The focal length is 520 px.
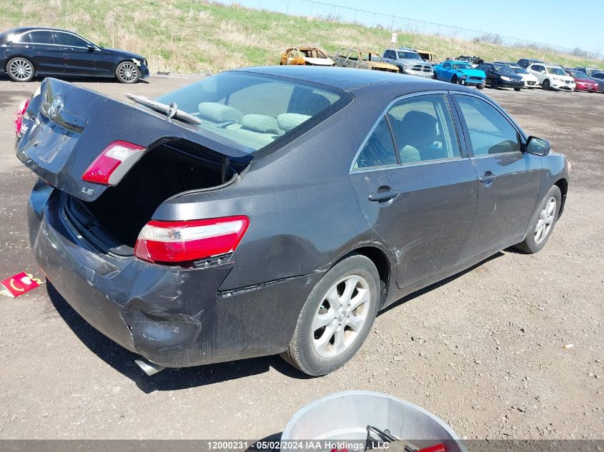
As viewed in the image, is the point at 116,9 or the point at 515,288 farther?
the point at 116,9

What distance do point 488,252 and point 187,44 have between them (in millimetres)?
28048

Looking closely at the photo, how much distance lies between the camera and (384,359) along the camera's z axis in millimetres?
3340

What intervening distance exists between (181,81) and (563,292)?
55.9 ft

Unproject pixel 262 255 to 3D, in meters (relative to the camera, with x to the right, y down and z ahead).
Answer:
(-0.19, 0.14, 2.49)

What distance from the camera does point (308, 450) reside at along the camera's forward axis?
6.93ft

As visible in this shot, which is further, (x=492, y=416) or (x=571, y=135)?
(x=571, y=135)

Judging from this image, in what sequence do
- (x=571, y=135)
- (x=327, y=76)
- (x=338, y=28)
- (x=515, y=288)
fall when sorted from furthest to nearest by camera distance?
1. (x=338, y=28)
2. (x=571, y=135)
3. (x=515, y=288)
4. (x=327, y=76)

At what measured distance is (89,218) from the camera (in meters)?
3.02

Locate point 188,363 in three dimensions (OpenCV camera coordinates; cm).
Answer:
(-55, 67, 251)

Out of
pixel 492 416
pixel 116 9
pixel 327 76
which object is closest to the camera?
pixel 492 416

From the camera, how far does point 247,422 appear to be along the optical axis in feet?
8.84

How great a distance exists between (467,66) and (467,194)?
92.5ft

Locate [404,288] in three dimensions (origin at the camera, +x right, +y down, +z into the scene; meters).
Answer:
(0.70, 0.43, 3.53)

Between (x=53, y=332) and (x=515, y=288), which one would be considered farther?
(x=515, y=288)

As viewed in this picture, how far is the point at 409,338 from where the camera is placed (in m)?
3.61

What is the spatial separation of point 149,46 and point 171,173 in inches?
1047

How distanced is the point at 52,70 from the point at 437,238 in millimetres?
14845

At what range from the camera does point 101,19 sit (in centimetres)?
2986

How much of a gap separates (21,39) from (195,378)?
14689 millimetres

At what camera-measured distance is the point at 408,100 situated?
342 cm

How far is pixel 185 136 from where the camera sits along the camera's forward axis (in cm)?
229

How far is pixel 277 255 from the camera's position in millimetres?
2549
